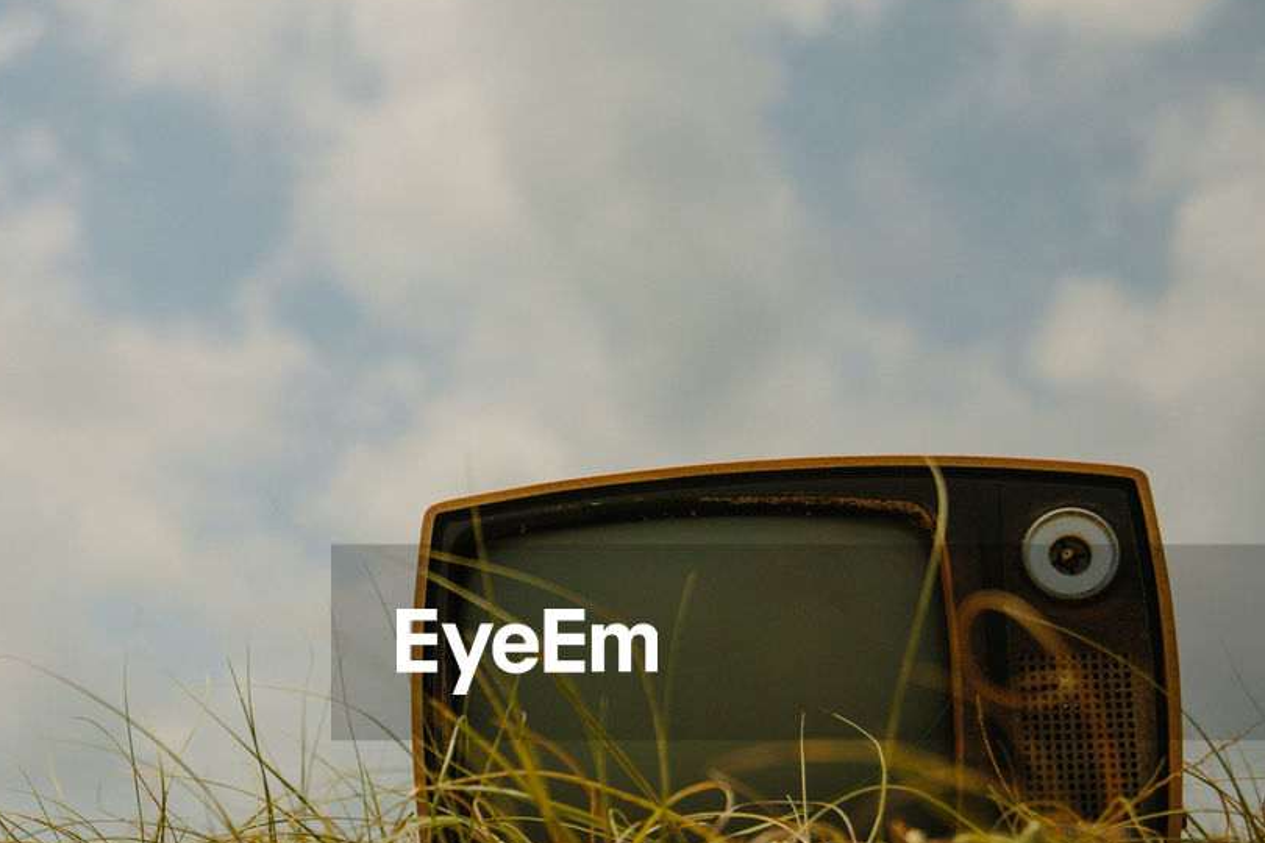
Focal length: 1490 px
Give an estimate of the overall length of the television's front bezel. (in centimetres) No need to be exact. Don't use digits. forty-one centimetres
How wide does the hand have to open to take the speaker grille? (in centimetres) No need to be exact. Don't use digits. seven centimetres
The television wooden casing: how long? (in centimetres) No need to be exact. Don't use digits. forty-one centimetres
